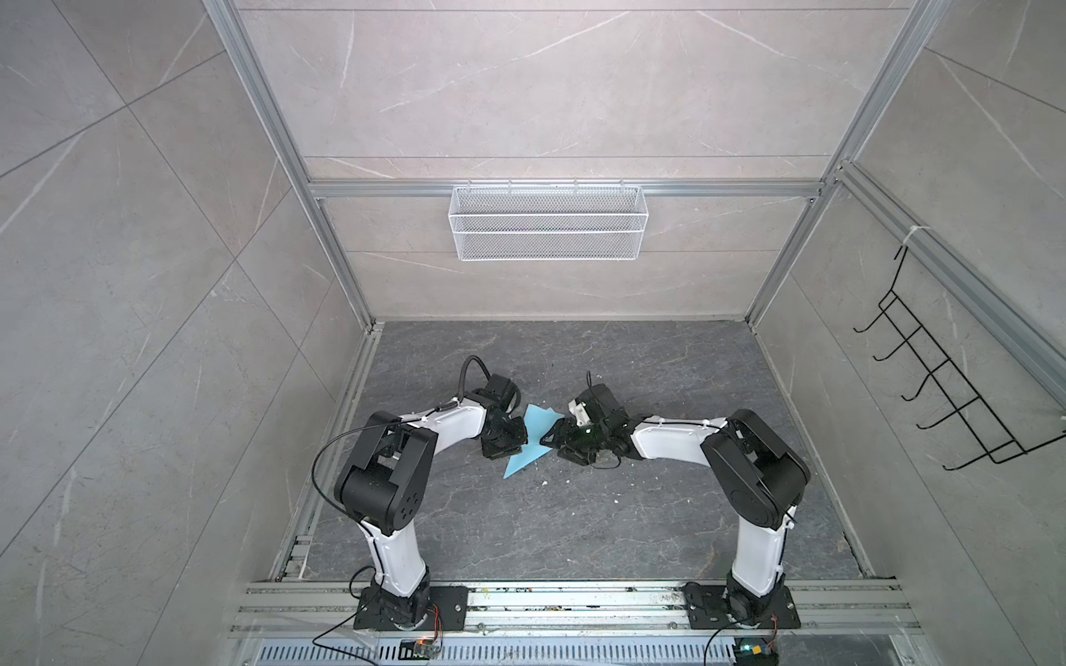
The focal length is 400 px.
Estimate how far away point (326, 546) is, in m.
0.822
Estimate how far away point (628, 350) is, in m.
1.165
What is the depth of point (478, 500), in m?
0.884
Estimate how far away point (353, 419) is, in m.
1.017
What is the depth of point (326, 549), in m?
0.820
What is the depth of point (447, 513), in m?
0.865
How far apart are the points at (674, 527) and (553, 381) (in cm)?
45.0
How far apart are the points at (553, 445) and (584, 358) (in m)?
0.361
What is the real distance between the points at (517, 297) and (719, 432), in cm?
77.1
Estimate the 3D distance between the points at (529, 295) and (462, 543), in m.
0.688
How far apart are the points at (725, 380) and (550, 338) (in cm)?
49.7
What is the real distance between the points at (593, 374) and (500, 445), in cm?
37.3
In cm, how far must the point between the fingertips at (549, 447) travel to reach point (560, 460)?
4.2
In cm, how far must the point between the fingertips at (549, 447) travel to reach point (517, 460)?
8.1
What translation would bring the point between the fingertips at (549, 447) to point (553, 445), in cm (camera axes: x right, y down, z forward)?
0.7, -2.3, -8.6
